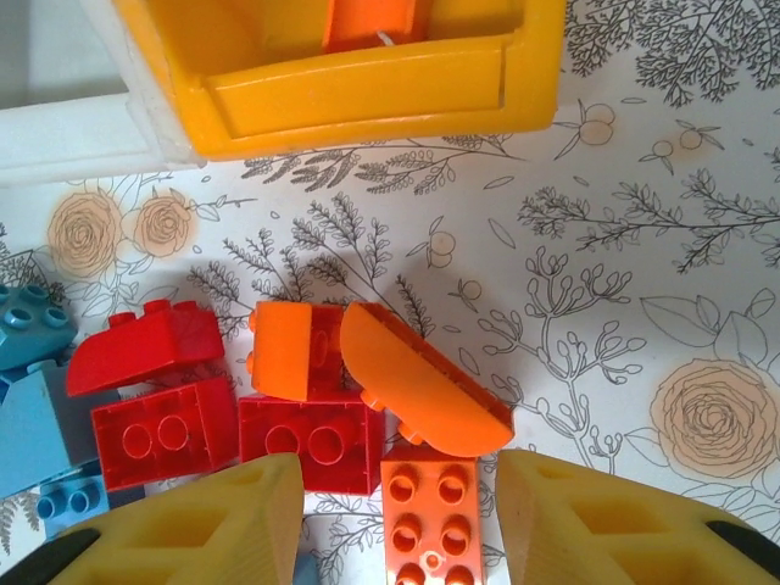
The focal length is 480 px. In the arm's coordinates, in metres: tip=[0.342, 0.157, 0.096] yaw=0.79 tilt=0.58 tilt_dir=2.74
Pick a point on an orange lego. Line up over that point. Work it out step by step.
Orange lego: at (445, 411)
Going straight down, the gripper lands at: (437, 425)
Error right in the picture ≈ 0.003 m
Error up in the picture ≈ 0.004 m
Picture right, in the arm's axes = (cos(yaw), sin(yaw)) = (cos(0.79), sin(0.79)) = (0.704, 0.710)
Picture up, in the arm's axes = (-sin(yaw), cos(yaw)) = (-0.710, 0.704)
Move = error right × picture right + error up × picture up = 0.003 × (0.704, 0.710) + 0.004 × (-0.710, 0.704) = (-0.001, 0.005) m
Target = tip + move = (0.342, 0.157) + (-0.001, 0.005) = (0.341, 0.162) m
Length of the move = √((-0.001)² + 0.005²) = 0.005 m
Lined up already (within 0.02 m)? 0.005 < 0.02, so yes
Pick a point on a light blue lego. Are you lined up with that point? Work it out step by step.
Light blue lego: at (37, 329)
Going straight down, the gripper lands at: (437, 425)
Error right in the picture ≈ -0.167 m
Error up in the picture ≈ 0.033 m
Picture right, in the arm's axes = (cos(yaw), sin(yaw)) = (cos(0.79), sin(0.79)) = (0.704, 0.710)
Picture up, in the arm's axes = (-sin(yaw), cos(yaw)) = (-0.710, 0.704)
Move = error right × picture right + error up × picture up = -0.167 × (0.704, 0.710) + 0.033 × (-0.710, 0.704) = (-0.141, -0.095) m
Target = tip + move = (0.342, 0.157) + (-0.141, -0.095) = (0.201, 0.062) m
Length of the move = √((-0.141)² + (-0.095)²) = 0.170 m
Lined up (within 0.02 m)? 0.170 ≥ 0.02, so no
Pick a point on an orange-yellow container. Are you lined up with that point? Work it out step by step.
Orange-yellow container: at (250, 78)
Going straight down, the gripper lands at: (437, 425)
Error right in the picture ≈ -0.051 m
Error up in the picture ≈ 0.107 m
Picture right, in the arm's axes = (cos(yaw), sin(yaw)) = (cos(0.79), sin(0.79)) = (0.704, 0.710)
Picture up, in the arm's axes = (-sin(yaw), cos(yaw)) = (-0.710, 0.704)
Move = error right × picture right + error up × picture up = -0.051 × (0.704, 0.710) + 0.107 × (-0.710, 0.704) = (-0.112, 0.039) m
Target = tip + move = (0.342, 0.157) + (-0.112, 0.039) = (0.230, 0.196) m
Length of the move = √((-0.112)² + 0.039²) = 0.119 m
Lined up (within 0.02 m)? 0.119 ≥ 0.02, so no
